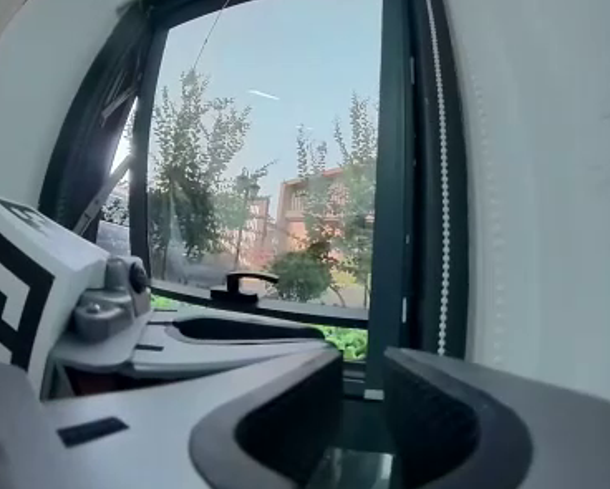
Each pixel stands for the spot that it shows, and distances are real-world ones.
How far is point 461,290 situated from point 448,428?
0.135m

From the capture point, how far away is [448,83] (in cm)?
18.5

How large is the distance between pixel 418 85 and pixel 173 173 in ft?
1.921

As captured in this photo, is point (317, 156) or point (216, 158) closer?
point (317, 156)

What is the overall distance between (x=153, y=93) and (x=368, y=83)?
58.7 centimetres

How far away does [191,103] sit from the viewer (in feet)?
1.843

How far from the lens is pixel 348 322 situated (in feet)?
1.554

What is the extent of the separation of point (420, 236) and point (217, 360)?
0.187 meters

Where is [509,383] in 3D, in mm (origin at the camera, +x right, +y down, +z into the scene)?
(58, 44, 54)

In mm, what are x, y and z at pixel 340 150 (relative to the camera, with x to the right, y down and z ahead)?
(62, -176, 444)

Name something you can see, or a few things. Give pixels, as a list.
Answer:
- chain [441, 136]

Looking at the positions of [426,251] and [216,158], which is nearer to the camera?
[426,251]

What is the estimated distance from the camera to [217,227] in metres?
0.563

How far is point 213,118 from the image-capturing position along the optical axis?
0.541 meters

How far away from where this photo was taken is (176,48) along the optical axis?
0.576 metres

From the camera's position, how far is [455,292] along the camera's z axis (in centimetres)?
16.8

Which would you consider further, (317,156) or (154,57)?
(154,57)

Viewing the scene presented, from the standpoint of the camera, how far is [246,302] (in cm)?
55.0
